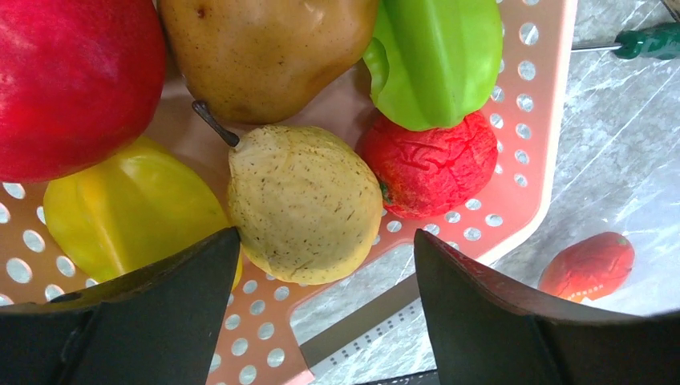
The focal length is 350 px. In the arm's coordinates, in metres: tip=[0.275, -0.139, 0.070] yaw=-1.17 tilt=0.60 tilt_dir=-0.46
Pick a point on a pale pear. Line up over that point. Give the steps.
Pale pear: pixel (304, 204)
Spot straight below the gripper: (324, 235)
Gap right in the image ≈ -0.012 m
Gap up in the image ≈ 0.023 m
Image right, in the arm's axes = (cos(yaw), sin(yaw)) = (cos(-1.17), sin(-1.17)) = (0.390, -0.921)
Image up, in the arm's axes = (-sin(yaw), cos(yaw)) = (0.921, 0.390)
Move = gap right × image right + gap up × image up = -0.012 × (0.390, -0.921) + 0.023 × (0.921, 0.390) = (0.017, 0.020) m
Goal = tip + move = (0.275, -0.139) + (0.017, 0.020) = (0.292, -0.119) m
Length of the move = √(0.017² + 0.020²) = 0.026 m
Lined up already (within 0.02 m)? 0.026 ≥ 0.02, so no
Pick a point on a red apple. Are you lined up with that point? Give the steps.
Red apple: pixel (72, 80)
Spot straight below the gripper: (324, 235)
Gap right in the image ≈ -0.069 m
Gap up in the image ≈ 0.071 m
Image right, in the arm's axes = (cos(yaw), sin(yaw)) = (cos(-1.17), sin(-1.17)) = (0.390, -0.921)
Image up, in the arm's axes = (-sin(yaw), cos(yaw)) = (0.921, 0.390)
Move = gap right × image right + gap up × image up = -0.069 × (0.390, -0.921) + 0.071 × (0.921, 0.390) = (0.038, 0.091) m
Goal = tip + move = (0.275, -0.139) + (0.038, 0.091) = (0.313, -0.048) m
Length of the move = √(0.038² + 0.091²) = 0.099 m
Lined up (within 0.02 m)? 0.099 ≥ 0.02, so no
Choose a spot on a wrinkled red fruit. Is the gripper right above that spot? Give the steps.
Wrinkled red fruit: pixel (433, 164)
Spot straight below the gripper: (324, 235)
Gap right in the image ≈ 0.054 m
Gap up in the image ≈ 0.024 m
Image right, in the arm's axes = (cos(yaw), sin(yaw)) = (cos(-1.17), sin(-1.17)) = (0.390, -0.921)
Image up, in the arm's axes = (-sin(yaw), cos(yaw)) = (0.921, 0.390)
Move = gap right × image right + gap up × image up = 0.054 × (0.390, -0.921) + 0.024 × (0.921, 0.390) = (0.043, -0.040) m
Goal = tip + move = (0.275, -0.139) + (0.043, -0.040) = (0.318, -0.179) m
Length of the move = √(0.043² + (-0.040)²) = 0.059 m
Lined up (within 0.02 m)? 0.059 ≥ 0.02, so no
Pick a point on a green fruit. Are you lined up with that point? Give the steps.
Green fruit: pixel (436, 60)
Spot straight below the gripper: (324, 235)
Gap right in the image ≈ 0.039 m
Gap up in the image ≈ 0.071 m
Image right, in the arm's axes = (cos(yaw), sin(yaw)) = (cos(-1.17), sin(-1.17)) = (0.390, -0.921)
Image up, in the arm's axes = (-sin(yaw), cos(yaw)) = (0.921, 0.390)
Move = gap right × image right + gap up × image up = 0.039 × (0.390, -0.921) + 0.071 × (0.921, 0.390) = (0.081, -0.008) m
Goal = tip + move = (0.275, -0.139) + (0.081, -0.008) = (0.356, -0.147) m
Length of the move = √(0.081² + (-0.008)²) = 0.081 m
Lined up (within 0.02 m)? 0.081 ≥ 0.02, so no
